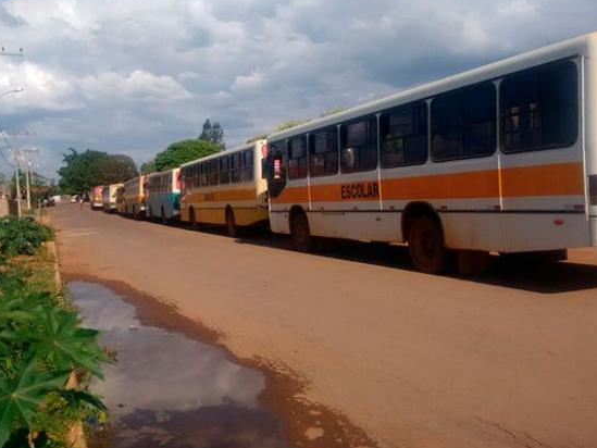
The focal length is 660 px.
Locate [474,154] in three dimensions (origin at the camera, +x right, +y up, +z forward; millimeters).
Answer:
(2529, 994, 9651)

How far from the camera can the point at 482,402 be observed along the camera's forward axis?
485 centimetres

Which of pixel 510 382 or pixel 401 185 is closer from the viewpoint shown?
pixel 510 382

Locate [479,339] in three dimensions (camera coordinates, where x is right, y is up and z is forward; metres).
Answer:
(1.76, -1.13, 6.60)

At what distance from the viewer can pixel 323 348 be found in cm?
661

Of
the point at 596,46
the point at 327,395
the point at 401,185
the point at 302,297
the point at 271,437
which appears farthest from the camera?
the point at 401,185

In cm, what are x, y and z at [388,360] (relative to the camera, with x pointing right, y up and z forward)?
(81, -123, 607)

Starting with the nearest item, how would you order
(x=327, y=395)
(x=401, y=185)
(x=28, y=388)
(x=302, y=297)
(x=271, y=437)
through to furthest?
1. (x=28, y=388)
2. (x=271, y=437)
3. (x=327, y=395)
4. (x=302, y=297)
5. (x=401, y=185)

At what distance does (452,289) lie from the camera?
9.41 meters

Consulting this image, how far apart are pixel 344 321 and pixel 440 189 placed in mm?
3524

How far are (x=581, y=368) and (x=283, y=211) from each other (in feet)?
37.2

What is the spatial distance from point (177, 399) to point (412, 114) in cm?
711

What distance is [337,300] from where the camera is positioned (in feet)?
29.7

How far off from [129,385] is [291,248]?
11.4 metres

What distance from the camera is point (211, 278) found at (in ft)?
39.1

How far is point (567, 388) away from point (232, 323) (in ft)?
13.5

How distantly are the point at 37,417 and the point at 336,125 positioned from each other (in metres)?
10.1

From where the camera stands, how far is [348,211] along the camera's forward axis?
43.5ft

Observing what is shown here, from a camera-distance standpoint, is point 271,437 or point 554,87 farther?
point 554,87

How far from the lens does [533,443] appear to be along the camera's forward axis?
4.14 m

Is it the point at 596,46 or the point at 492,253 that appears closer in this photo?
the point at 596,46

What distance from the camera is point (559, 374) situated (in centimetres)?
539

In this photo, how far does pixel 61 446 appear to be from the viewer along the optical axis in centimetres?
403
